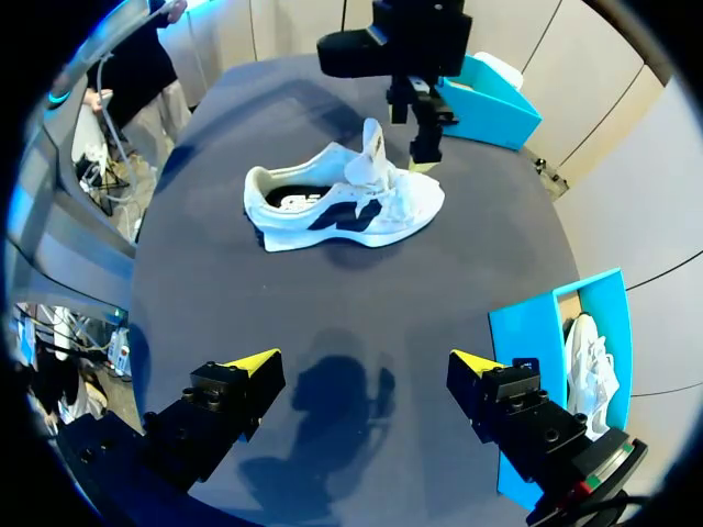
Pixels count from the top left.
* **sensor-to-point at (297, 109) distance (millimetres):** 439
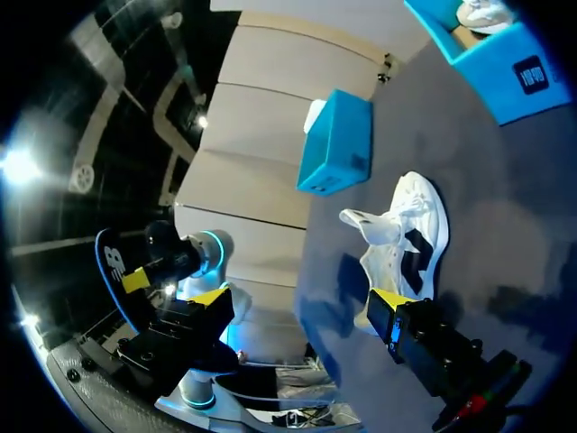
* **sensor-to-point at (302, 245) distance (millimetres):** 1916
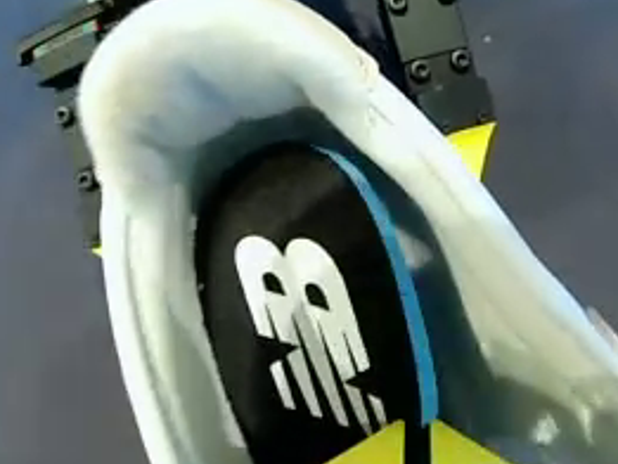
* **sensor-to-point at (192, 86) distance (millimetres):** 84
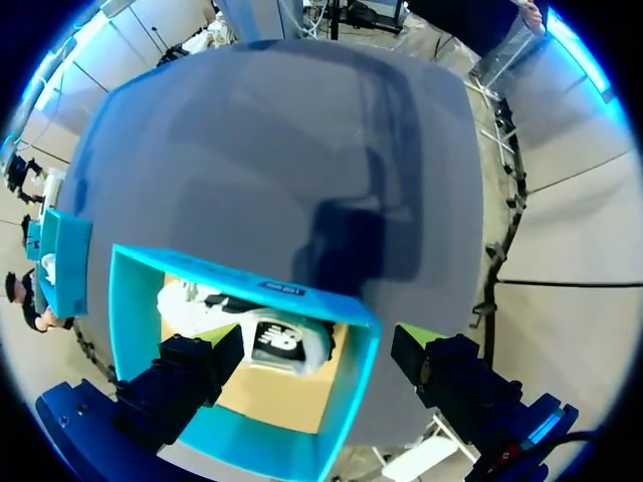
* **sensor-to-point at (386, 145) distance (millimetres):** 350
